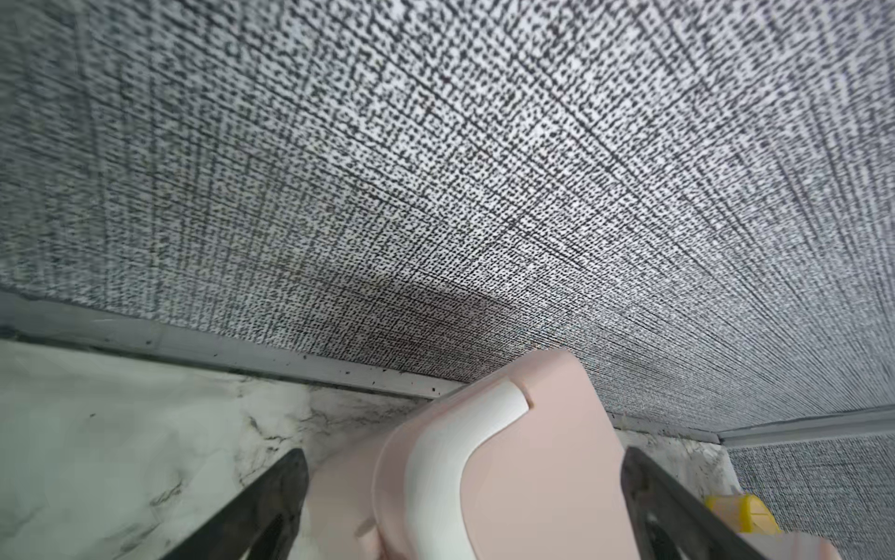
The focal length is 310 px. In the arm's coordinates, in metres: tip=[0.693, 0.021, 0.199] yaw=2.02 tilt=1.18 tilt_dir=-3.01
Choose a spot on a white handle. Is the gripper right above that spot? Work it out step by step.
White handle: pixel (450, 461)
Spot straight below the gripper: (392, 475)
Offset right in the picture ≈ 0.019 m
Offset up in the picture ≈ 0.004 m
Picture right, in the arm's axes = (cos(yaw), sin(yaw)) = (cos(2.02), sin(2.02)) = (-0.434, 0.901)
Picture up, in the arm's axes = (-sin(yaw), cos(yaw)) = (-0.901, -0.434)
Move = offset right × picture right + offset up × picture up = 0.019 × (-0.434, 0.901) + 0.004 × (-0.901, -0.434) = (-0.012, 0.015) m
Target = tip + move = (0.693, 0.021) + (-0.012, 0.015) = (0.681, 0.036) m
Length of the move = √((-0.012)² + 0.015²) = 0.019 m
Lined up (within 0.02 m)? 0.019 < 0.02, so yes
